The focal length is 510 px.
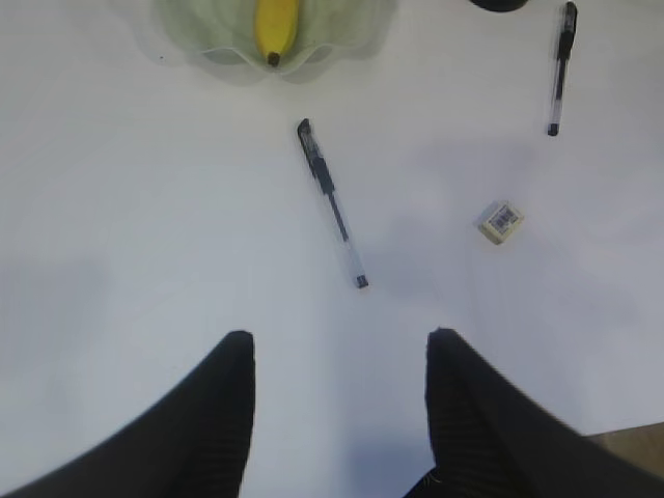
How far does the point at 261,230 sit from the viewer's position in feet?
1.34

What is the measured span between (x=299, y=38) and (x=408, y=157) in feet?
0.46

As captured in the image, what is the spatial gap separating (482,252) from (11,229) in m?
0.37

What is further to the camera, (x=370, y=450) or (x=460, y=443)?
(x=370, y=450)

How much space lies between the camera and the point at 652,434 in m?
0.40

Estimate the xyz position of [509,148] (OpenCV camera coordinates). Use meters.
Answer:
(0.158, -0.074, 0.459)

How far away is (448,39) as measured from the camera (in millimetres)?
485

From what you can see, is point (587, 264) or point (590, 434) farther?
point (587, 264)

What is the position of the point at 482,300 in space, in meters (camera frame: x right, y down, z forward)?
(0.122, 0.056, 0.415)

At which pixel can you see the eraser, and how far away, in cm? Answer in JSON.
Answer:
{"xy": [500, 220], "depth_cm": 42.5}

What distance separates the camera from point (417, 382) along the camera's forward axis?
0.39 metres

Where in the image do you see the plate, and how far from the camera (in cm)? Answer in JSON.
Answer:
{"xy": [342, 43], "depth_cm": 46.5}

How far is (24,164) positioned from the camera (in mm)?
401

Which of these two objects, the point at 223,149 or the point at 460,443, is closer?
the point at 460,443

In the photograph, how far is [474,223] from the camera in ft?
1.42

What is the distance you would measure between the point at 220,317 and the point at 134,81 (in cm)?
21.3

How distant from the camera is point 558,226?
44.3cm

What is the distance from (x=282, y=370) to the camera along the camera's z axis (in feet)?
1.25

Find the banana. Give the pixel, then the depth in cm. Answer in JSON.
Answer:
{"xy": [275, 25], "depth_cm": 41.3}

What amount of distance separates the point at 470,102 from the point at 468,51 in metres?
0.05
